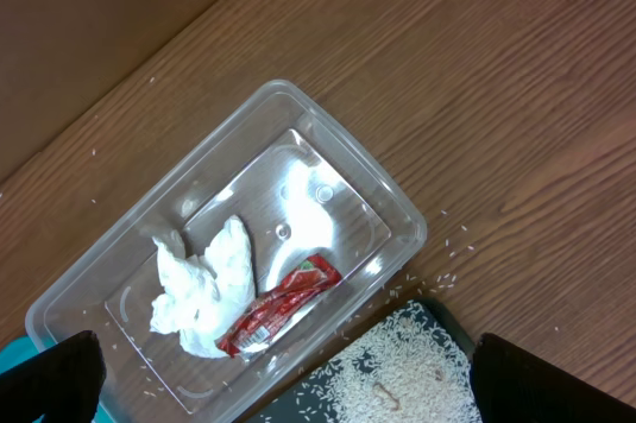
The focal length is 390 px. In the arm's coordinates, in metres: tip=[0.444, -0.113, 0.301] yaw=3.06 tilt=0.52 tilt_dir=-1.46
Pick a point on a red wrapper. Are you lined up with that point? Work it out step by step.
Red wrapper: pixel (314, 277)
Where the gripper would land: (319, 270)
Offset right in the image ≈ -0.004 m
Offset up in the image ≈ -0.006 m
Image right, in the arm's axes = (cos(yaw), sin(yaw)) = (cos(3.06), sin(3.06)) = (-0.997, 0.082)
Image up, in the arm's axes = (-sin(yaw), cos(yaw)) = (-0.082, -0.997)
Move = offset right · image right + offset up · image up = -0.004 · (-0.997, 0.082) + (-0.006) · (-0.082, -0.997) = (0.004, 0.006) m
Target = tip + move = (0.444, -0.113) + (0.004, 0.006) = (0.448, -0.107) m
Distance to move = √(0.004² + 0.006²) = 0.007 m
Lined up (within 0.02 m)? 0.007 < 0.02, so yes
